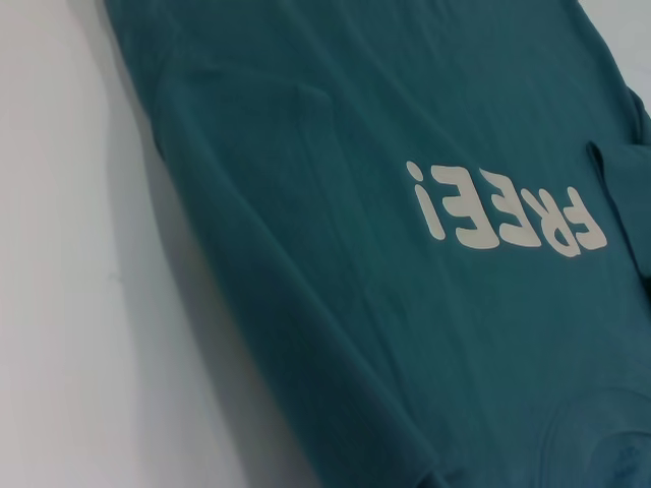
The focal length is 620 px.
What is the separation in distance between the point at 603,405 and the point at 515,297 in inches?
2.84

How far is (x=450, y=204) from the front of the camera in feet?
1.106

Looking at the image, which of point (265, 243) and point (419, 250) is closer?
point (265, 243)

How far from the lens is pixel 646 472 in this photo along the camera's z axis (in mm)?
322

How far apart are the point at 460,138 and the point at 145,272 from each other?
23.0 cm

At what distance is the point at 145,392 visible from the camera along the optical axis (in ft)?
0.658

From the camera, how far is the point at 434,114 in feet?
1.239

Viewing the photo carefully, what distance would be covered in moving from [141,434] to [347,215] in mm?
134

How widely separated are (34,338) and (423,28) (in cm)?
33.3

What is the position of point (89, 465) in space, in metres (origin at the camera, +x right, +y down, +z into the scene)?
(-0.066, 0.063, 0.181)

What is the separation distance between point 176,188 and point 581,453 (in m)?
0.226

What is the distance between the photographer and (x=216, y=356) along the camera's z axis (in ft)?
0.724

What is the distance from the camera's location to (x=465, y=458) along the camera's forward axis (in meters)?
0.256

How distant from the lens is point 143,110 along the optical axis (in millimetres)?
258

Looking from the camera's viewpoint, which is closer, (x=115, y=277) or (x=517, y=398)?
(x=115, y=277)

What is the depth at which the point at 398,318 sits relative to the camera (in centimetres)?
27.0

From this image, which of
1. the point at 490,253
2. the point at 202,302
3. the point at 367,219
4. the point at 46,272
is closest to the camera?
the point at 46,272

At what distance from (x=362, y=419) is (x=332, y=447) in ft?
0.049

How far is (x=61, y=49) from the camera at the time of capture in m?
0.250

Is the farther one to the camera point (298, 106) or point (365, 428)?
point (298, 106)

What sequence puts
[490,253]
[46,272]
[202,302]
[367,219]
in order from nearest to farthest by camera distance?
1. [46,272]
2. [202,302]
3. [367,219]
4. [490,253]

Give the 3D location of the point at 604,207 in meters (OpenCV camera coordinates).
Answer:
(0.203, -0.029, 0.445)

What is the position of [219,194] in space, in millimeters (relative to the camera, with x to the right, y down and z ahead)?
(-38, -21, 239)
